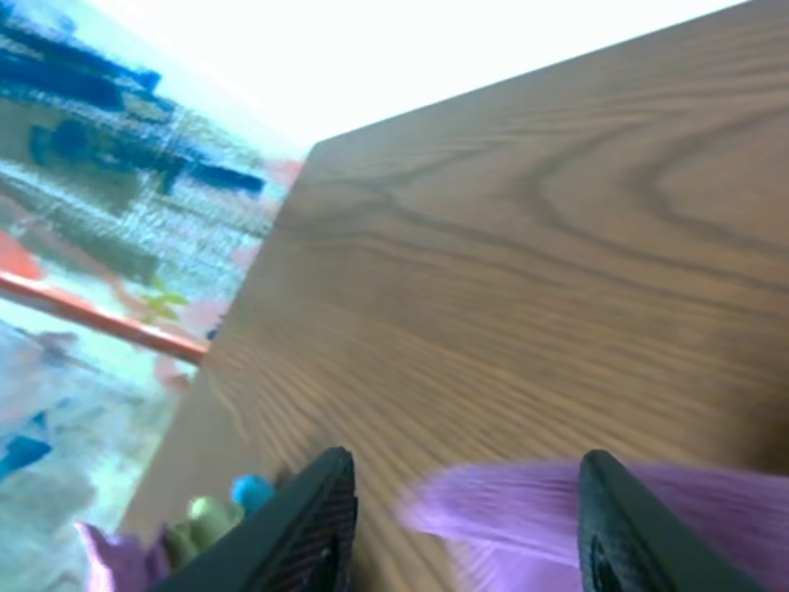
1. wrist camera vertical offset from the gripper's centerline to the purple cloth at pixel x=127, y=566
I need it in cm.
Estimate: 18.9 cm down.
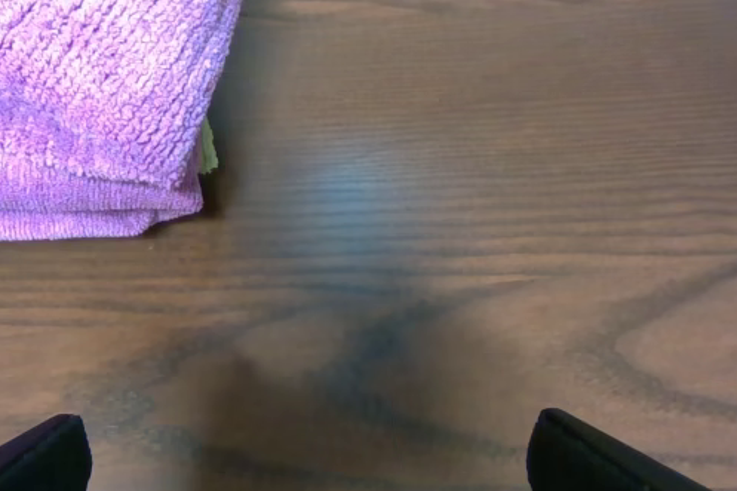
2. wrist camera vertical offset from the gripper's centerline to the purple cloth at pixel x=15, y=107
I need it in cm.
Estimate: 5.0 cm up.
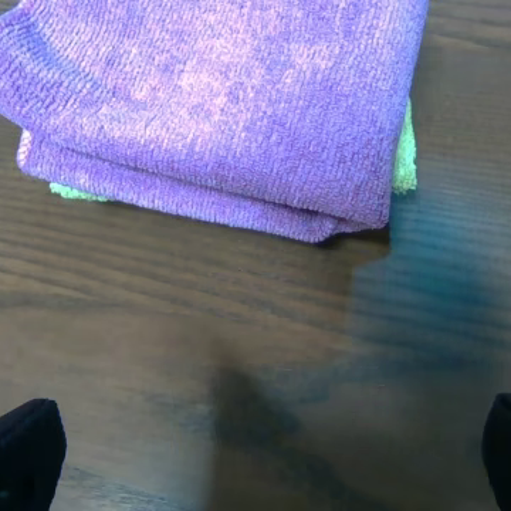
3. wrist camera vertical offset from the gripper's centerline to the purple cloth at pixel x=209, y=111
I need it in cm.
Estimate: 4.9 cm up.
